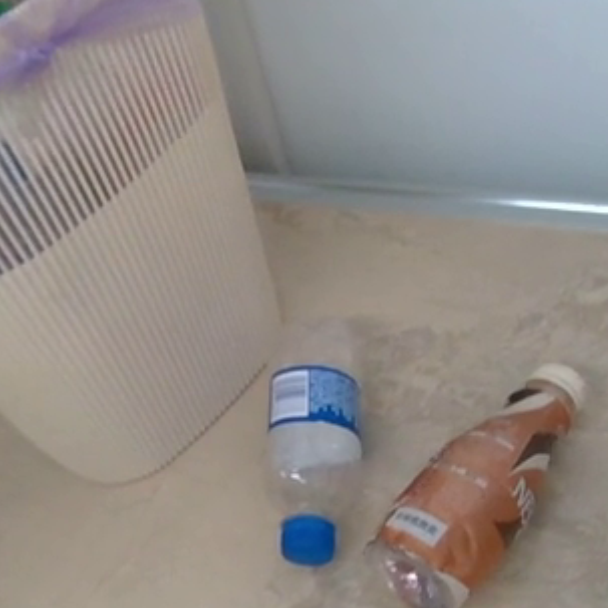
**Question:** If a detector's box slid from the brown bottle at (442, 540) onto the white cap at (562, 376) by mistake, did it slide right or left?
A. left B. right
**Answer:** B. right

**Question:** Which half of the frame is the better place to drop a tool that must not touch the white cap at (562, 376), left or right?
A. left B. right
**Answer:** A. left

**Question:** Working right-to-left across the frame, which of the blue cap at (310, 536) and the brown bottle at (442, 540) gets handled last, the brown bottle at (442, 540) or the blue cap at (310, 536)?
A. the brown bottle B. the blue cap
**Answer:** B. the blue cap

